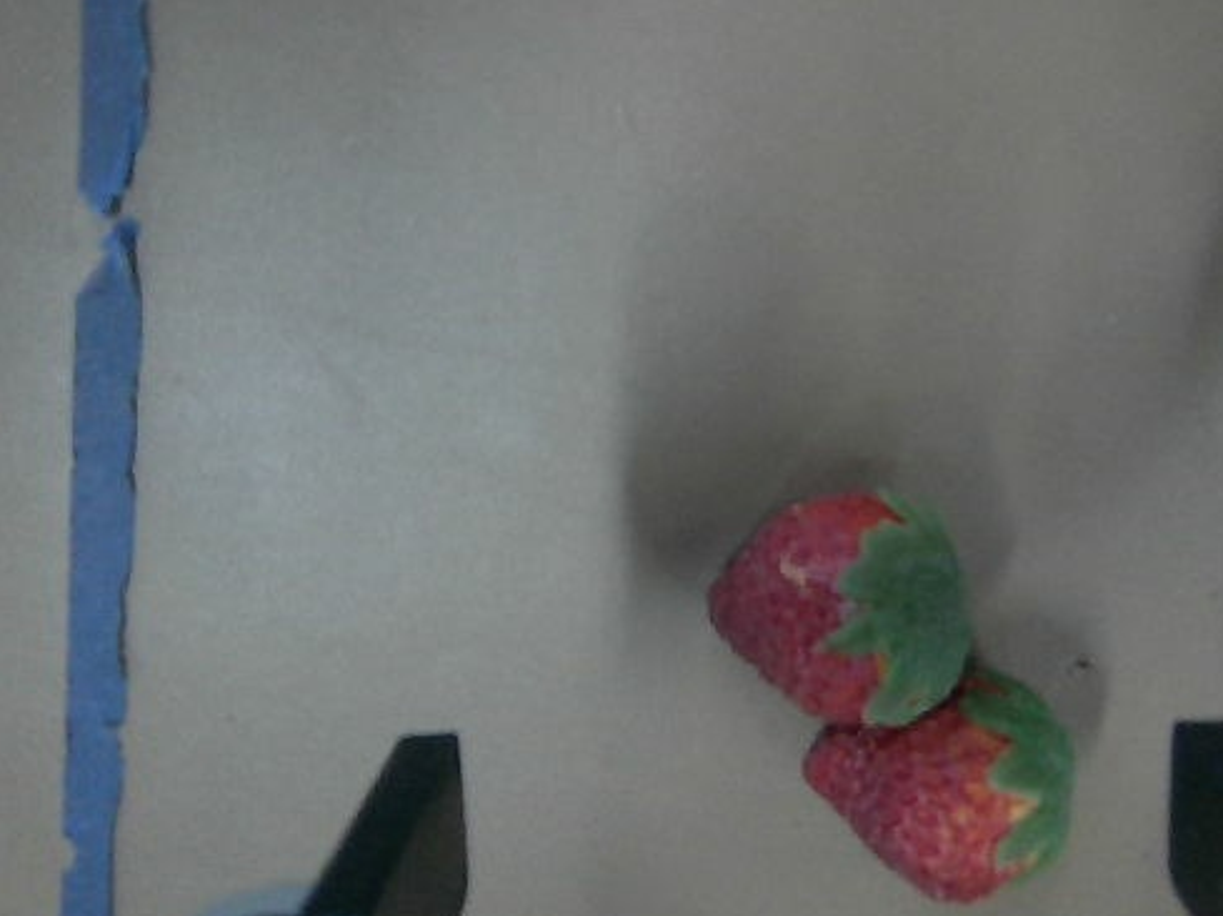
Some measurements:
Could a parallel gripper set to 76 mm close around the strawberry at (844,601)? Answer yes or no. yes
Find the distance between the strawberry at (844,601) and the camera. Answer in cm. 14.8 cm
